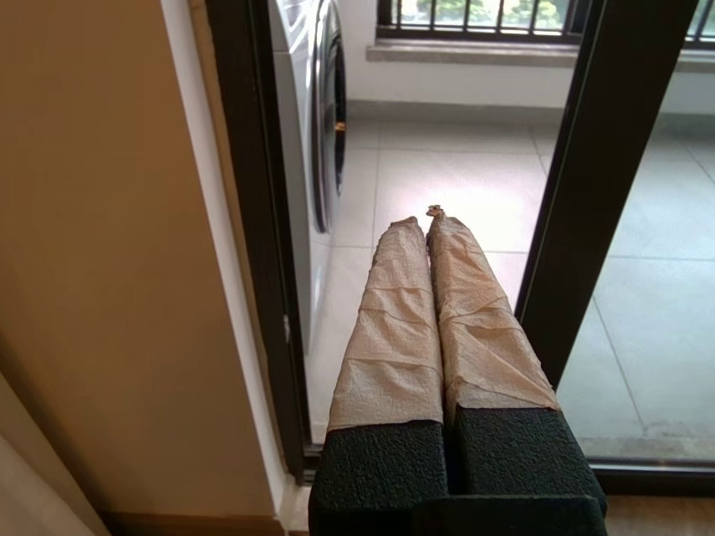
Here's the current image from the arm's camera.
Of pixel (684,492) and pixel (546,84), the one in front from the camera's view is pixel (684,492).
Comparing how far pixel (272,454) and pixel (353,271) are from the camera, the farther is pixel (353,271).
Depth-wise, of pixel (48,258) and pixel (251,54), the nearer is pixel (251,54).
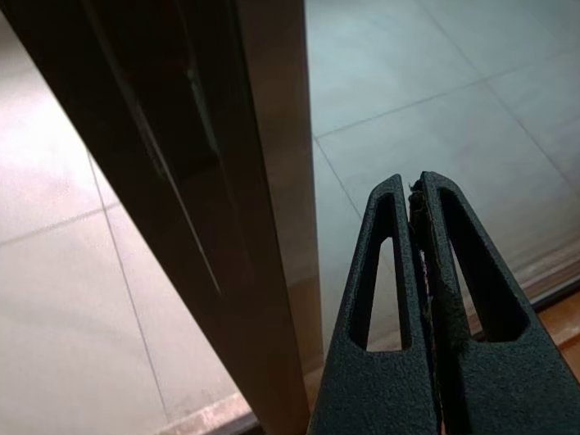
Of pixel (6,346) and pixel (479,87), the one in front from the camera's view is pixel (6,346).
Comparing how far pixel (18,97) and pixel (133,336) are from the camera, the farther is pixel (18,97).
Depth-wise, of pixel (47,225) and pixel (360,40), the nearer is pixel (47,225).
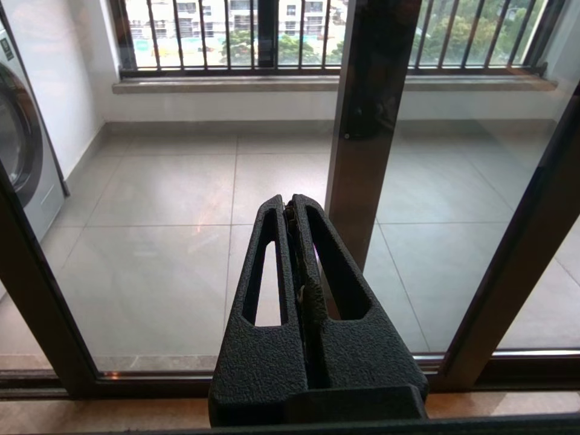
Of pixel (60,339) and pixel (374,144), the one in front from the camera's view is pixel (374,144).
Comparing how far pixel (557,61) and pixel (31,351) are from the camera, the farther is pixel (31,351).
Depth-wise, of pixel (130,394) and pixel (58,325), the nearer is pixel (58,325).
